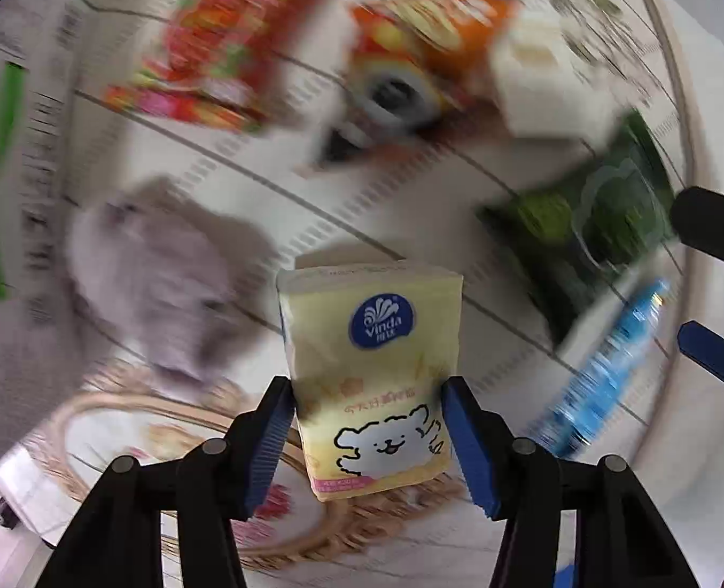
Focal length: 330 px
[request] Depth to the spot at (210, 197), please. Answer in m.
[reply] 0.111 metres
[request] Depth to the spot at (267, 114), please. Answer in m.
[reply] 0.104 metres
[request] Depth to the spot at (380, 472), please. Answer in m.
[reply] 0.117 metres
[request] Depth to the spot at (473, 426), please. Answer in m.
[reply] 0.081 metres
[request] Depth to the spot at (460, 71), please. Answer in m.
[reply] 0.101 metres
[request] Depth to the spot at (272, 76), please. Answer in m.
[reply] 0.099 metres
